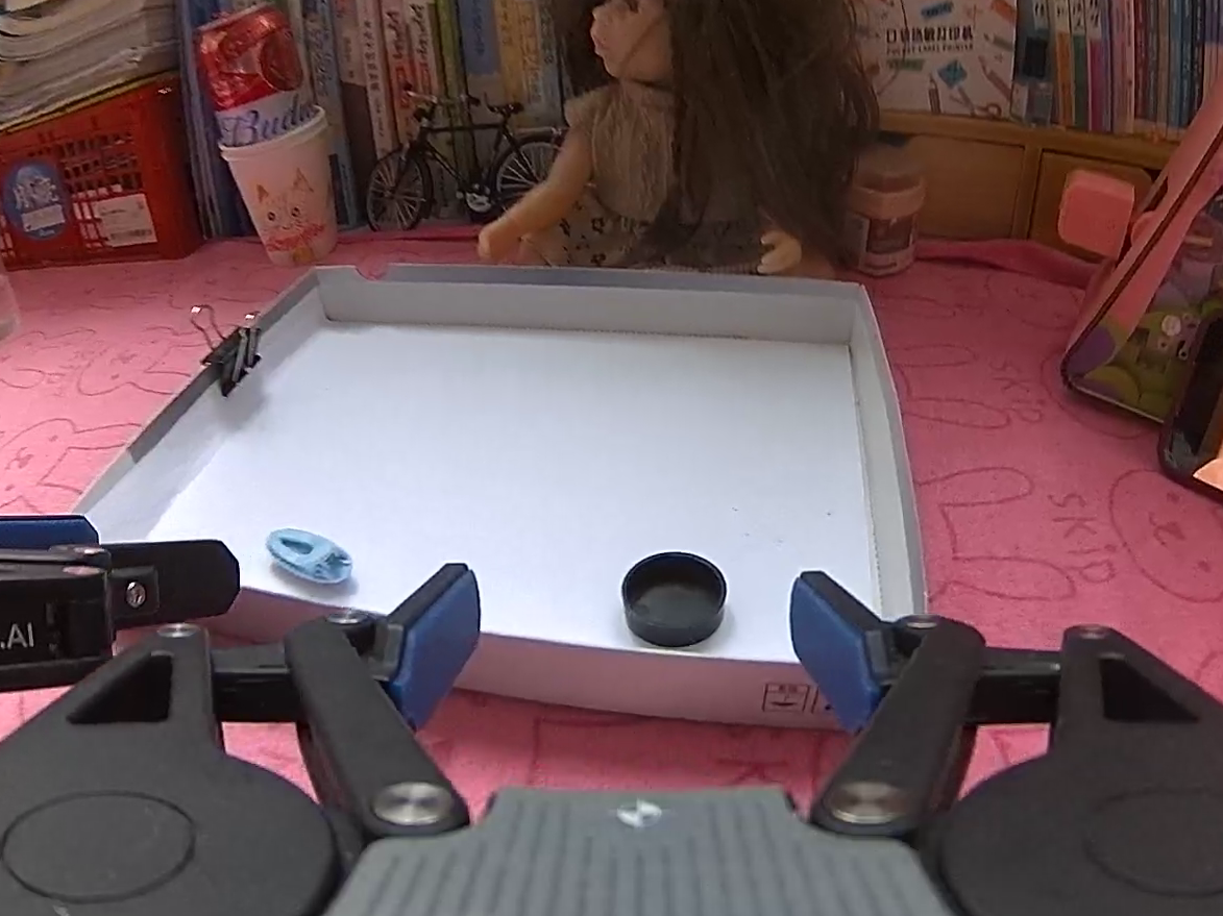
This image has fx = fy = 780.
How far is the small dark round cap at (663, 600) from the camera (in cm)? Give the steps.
Actual size ≈ 3.3 cm
Edges: (622, 600), (725, 600)
Apparent size = 725 − 622 = 103 px
Depth = focal length × actual size ÷ apparent size = 780 × 3.3 ÷ 103 = 25.0 cm
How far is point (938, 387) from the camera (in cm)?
36.0
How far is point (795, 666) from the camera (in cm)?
19.2
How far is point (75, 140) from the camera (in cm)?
49.9
